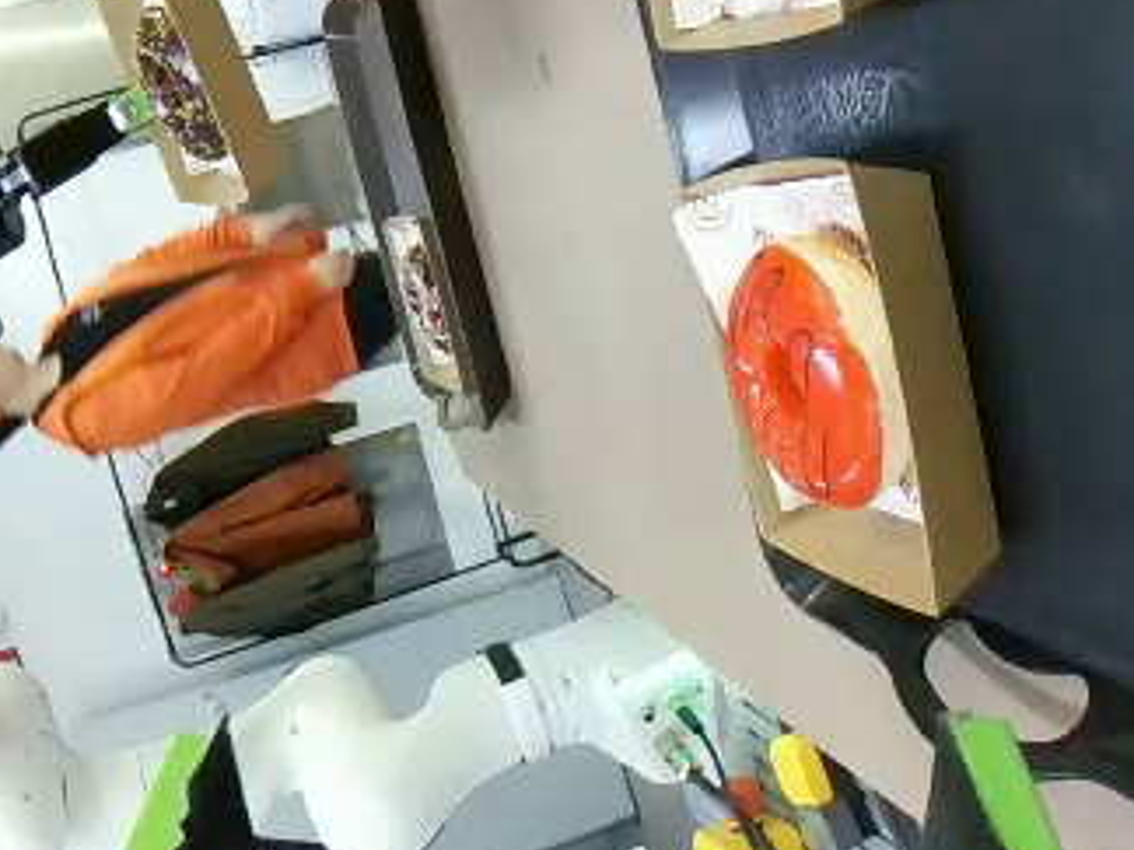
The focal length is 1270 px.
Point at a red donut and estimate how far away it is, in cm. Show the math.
Position in the image: (810, 337)
Edges: (787, 241), (838, 505)
Size in pixels = sqrt((838 - 787)^2 + (505 - 241)^2) = 269 px
Real size ≈ 9.1 cm
Depth = focal length * real size / size in pixels = 1270 * 9.1 / 269 = 43.0 cm
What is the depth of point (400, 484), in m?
4.55
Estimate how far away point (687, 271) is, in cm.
59.8
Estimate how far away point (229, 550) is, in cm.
427.6
